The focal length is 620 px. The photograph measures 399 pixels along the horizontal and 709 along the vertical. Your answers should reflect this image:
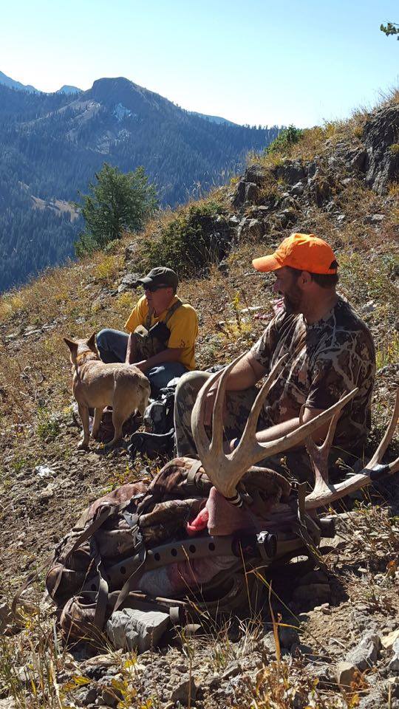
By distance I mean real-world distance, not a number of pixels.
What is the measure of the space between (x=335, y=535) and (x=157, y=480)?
0.99m

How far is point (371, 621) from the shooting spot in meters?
2.53

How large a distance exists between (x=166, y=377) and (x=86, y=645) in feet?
11.8

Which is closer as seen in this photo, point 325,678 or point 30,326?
point 325,678

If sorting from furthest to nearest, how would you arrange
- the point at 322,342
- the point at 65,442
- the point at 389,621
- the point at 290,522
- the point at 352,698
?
1. the point at 65,442
2. the point at 322,342
3. the point at 290,522
4. the point at 389,621
5. the point at 352,698

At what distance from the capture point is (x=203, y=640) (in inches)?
109

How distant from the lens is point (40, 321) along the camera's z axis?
14.0 meters

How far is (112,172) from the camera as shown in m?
28.8

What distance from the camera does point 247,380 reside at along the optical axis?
466cm

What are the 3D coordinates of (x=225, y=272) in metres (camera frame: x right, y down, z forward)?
(0.50, -1.57, 11.88)

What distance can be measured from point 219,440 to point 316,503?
0.58 metres

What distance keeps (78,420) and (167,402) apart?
7.72ft

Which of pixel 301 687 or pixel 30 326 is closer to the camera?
pixel 301 687

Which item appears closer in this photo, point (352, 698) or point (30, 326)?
point (352, 698)

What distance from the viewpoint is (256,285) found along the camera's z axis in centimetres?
1016

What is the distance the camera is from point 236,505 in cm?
294

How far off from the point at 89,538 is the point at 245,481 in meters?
0.99

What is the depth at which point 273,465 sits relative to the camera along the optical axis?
3.98m

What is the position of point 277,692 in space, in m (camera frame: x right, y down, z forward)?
(0.26, 1.13, 2.09)

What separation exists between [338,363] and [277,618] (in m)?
1.57

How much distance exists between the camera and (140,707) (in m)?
2.33

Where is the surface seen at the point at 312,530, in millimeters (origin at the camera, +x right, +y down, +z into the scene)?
(528, 826, 2922)

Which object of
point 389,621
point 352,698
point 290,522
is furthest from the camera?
point 290,522
